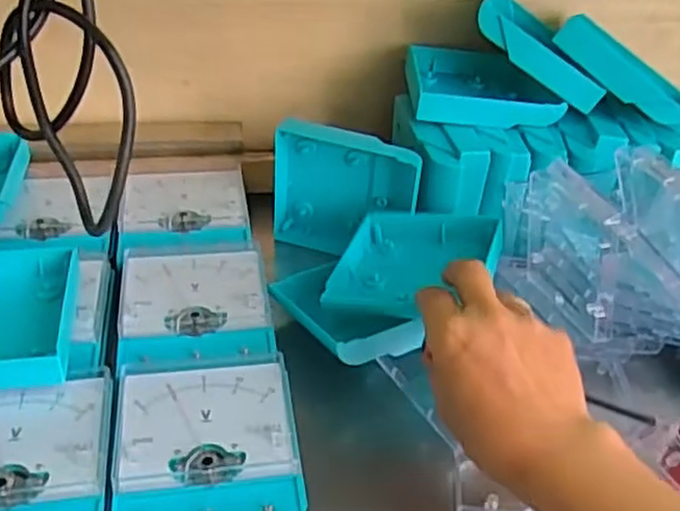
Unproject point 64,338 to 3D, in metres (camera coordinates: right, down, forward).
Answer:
(-0.166, 0.050, 0.437)

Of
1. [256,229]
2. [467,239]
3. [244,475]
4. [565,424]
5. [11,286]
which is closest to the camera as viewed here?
[565,424]

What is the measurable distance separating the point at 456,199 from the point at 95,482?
31.1cm

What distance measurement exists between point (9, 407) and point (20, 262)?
0.114m

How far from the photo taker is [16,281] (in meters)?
0.479

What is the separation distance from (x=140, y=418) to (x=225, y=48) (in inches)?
14.16

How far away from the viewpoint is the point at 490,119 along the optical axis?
562mm

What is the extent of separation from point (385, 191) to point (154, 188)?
19.2 centimetres

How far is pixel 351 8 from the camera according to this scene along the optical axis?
0.638 m

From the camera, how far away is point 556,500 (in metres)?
0.318

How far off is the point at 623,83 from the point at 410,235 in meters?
0.194

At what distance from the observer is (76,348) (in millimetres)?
452

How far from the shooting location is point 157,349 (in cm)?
45.9

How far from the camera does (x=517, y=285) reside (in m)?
0.534

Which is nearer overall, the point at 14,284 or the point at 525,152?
the point at 14,284

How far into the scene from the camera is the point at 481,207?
21.86 inches

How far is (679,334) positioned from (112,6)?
1.650 feet

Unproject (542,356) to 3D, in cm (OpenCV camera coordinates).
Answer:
(10.2, 5.1, 36.8)

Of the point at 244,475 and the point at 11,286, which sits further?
the point at 11,286

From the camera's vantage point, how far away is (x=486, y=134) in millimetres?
556

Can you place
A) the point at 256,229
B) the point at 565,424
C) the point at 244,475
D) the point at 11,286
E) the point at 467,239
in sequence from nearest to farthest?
the point at 565,424 < the point at 244,475 < the point at 11,286 < the point at 467,239 < the point at 256,229

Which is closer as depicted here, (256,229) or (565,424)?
(565,424)

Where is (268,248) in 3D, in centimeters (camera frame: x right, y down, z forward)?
(-5.9, -0.6, 59.6)
